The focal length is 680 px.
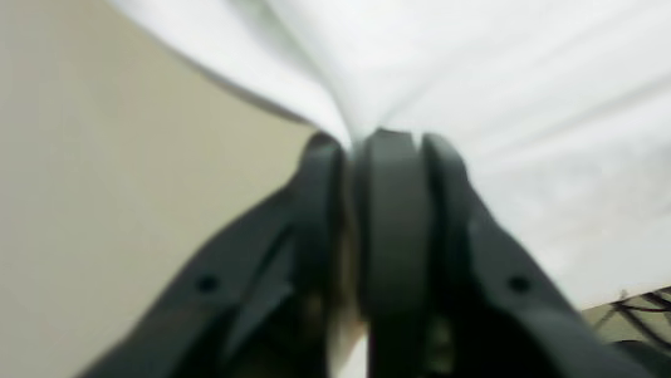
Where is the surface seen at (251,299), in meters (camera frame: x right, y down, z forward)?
(-0.010, 0.014, 0.085)

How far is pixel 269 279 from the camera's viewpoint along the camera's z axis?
0.089m

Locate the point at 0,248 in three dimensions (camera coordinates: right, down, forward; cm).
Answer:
(-10.8, 2.0, 22.8)

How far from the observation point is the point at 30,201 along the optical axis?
0.741 ft

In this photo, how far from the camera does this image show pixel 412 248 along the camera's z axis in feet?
0.307

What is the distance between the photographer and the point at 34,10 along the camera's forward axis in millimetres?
217

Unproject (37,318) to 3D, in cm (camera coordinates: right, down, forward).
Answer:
(-9.9, 4.3, 23.1)

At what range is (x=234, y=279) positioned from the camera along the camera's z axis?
86mm

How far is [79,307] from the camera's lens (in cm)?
23.1

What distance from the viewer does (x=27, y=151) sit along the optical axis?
0.733ft

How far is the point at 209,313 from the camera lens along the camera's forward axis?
0.080 m

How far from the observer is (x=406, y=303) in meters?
0.092
